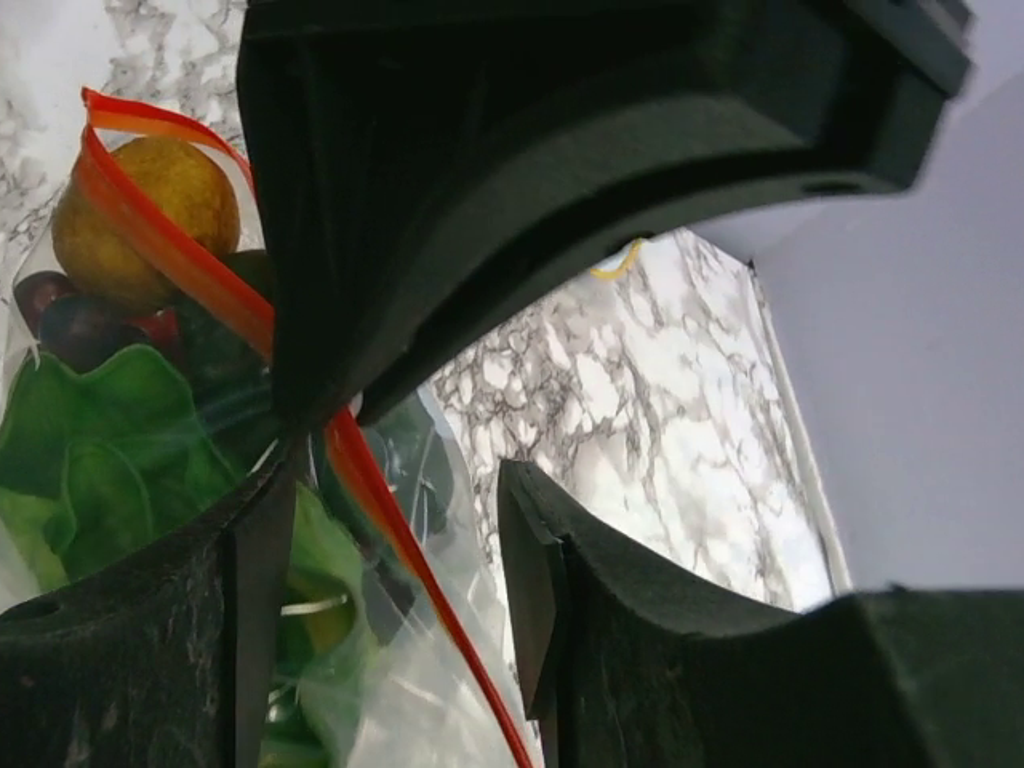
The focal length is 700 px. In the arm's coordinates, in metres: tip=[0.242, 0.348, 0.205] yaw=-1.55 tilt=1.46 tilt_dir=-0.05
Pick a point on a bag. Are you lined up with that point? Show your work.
Bag: pixel (138, 424)
Spot straight below the gripper: (397, 474)
Offset right in the picture ≈ -0.048 m
Offset up in the picture ≈ 0.018 m
Picture right, in the arm's axes = (cos(yaw), sin(yaw)) = (cos(-1.55), sin(-1.55)) = (0.021, -1.000)
Picture up, in the arm's axes = (-sin(yaw), cos(yaw)) = (1.000, 0.021)
Move = offset right * picture right + offset up * picture up = -0.048 * (0.021, -1.000) + 0.018 * (1.000, 0.021) = (0.017, 0.048) m
New position = tip + move = (0.242, 0.348) + (0.017, 0.048) = (0.259, 0.396) m
Length of the move = sqrt(0.017^2 + 0.048^2) = 0.051 m
Lined up (within 0.02 m)? 0.051 >= 0.02, so no
